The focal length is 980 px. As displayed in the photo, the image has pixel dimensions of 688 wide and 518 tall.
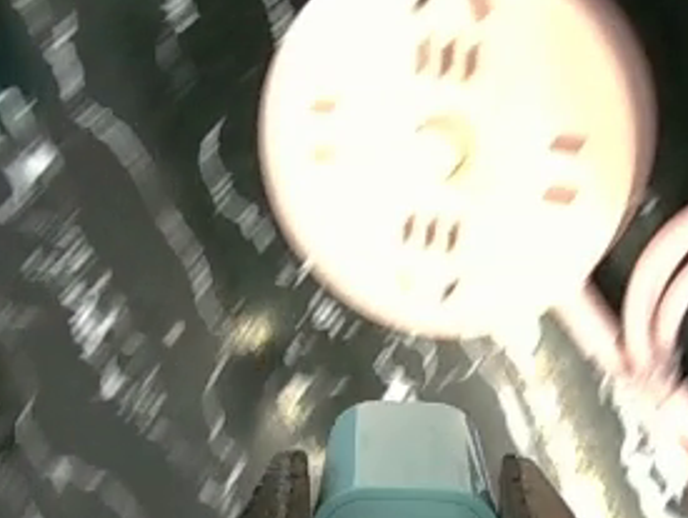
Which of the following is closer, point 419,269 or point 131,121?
point 419,269

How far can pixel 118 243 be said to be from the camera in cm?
34.2

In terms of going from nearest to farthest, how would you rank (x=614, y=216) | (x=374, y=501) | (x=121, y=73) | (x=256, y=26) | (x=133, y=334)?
(x=374, y=501) < (x=614, y=216) < (x=256, y=26) < (x=121, y=73) < (x=133, y=334)

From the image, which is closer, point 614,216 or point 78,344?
point 614,216

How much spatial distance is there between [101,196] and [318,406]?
10.2cm

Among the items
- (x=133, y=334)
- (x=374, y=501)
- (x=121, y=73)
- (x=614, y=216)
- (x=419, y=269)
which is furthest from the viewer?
(x=133, y=334)

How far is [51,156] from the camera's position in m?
0.34

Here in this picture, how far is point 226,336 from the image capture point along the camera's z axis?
0.33 m

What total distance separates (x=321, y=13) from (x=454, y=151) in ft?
0.16

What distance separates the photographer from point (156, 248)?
0.34 meters

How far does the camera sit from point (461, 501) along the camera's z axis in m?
0.13

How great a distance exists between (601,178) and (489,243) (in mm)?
34

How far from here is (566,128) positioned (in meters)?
0.24

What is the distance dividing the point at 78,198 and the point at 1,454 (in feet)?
0.39

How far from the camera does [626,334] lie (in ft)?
0.85

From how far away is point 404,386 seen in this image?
12.20 inches

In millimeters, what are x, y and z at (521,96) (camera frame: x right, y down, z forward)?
(44, -39, 241)

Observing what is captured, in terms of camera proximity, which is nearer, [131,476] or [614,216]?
[614,216]

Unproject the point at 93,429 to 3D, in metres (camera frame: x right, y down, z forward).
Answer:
(-0.093, 0.064, 0.370)

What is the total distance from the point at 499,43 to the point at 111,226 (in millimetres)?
159

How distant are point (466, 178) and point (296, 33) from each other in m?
0.06

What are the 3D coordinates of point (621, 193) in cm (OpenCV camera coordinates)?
(6.7, -1.6, 23.6)

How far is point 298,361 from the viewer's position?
1.063 feet
